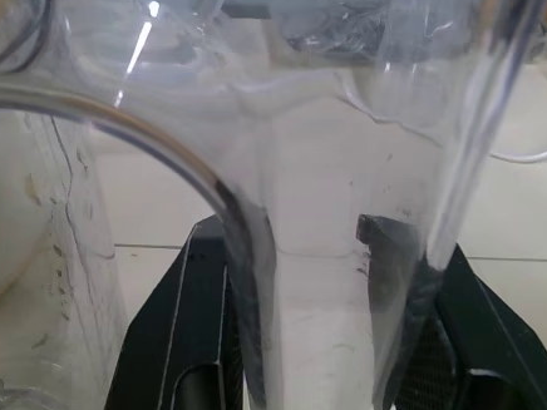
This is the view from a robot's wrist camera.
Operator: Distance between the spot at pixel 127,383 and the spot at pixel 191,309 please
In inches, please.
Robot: The distance is about 0.5 in.
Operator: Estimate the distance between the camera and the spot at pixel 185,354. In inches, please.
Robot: It's about 2.4 in away.
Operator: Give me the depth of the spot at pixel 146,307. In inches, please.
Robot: Approximately 2.6 in.
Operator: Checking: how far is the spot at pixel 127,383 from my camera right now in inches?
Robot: It's about 2.3 in away.
